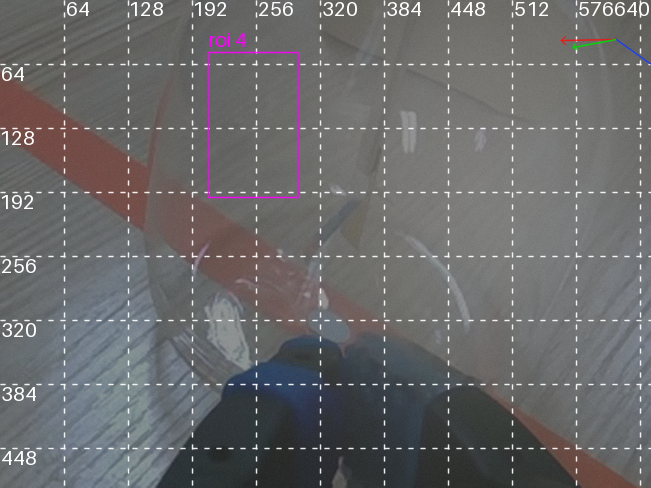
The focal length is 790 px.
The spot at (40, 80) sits 26.1 centimetres from the camera.
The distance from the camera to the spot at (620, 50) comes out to 32.8 centimetres.
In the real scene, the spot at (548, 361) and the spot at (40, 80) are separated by 18.2 centimetres, point to point.
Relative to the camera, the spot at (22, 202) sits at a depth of 22.0 centimetres.
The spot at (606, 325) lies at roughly 21.8 centimetres from the camera.
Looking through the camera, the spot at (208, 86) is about 15.1 centimetres away.
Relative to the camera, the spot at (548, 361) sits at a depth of 20.6 centimetres.
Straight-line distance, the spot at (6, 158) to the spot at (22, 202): 2.0 centimetres.
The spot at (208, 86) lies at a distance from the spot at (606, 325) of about 13.0 centimetres.
